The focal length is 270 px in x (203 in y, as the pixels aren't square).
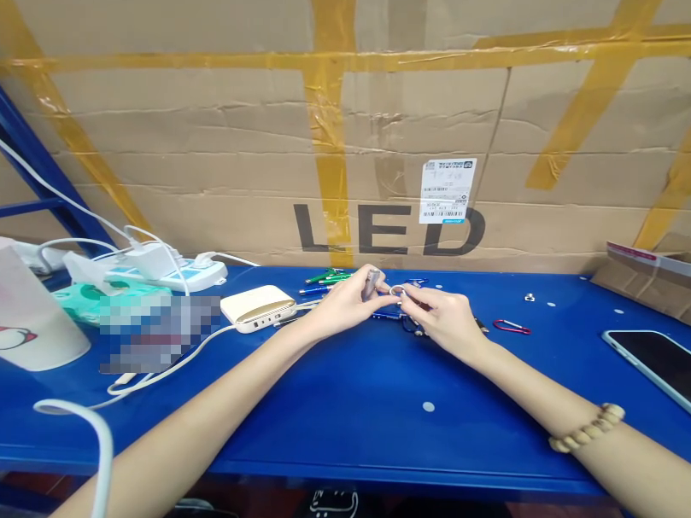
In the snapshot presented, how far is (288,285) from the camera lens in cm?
62.3

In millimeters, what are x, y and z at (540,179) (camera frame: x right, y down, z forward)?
(290, -156, 382)

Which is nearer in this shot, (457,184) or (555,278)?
(457,184)

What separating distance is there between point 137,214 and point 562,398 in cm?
68.8

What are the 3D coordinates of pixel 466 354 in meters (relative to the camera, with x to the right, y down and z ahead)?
(0.119, 0.124, 0.246)

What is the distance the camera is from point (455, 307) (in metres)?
0.262

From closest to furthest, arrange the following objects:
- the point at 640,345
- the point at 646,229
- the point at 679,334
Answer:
the point at 679,334 → the point at 640,345 → the point at 646,229

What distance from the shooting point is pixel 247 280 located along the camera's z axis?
1.911 ft

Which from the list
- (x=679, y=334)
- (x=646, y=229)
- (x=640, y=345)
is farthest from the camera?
(x=646, y=229)

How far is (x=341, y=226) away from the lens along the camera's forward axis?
0.493m

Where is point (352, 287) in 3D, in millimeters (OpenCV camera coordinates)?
(9, 40, 283)

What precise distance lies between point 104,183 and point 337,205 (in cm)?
37.8

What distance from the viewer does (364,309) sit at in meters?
0.282

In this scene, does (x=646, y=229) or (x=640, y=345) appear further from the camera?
(x=646, y=229)

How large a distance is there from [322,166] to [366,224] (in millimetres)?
138

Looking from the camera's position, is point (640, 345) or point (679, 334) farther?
point (640, 345)

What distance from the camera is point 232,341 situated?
35.2cm

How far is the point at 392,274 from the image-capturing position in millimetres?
514

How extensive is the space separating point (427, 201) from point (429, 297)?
239mm

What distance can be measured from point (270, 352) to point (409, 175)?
0.367 m

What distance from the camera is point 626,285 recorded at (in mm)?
384

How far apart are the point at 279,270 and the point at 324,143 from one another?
0.339 m

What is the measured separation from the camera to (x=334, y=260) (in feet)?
1.762
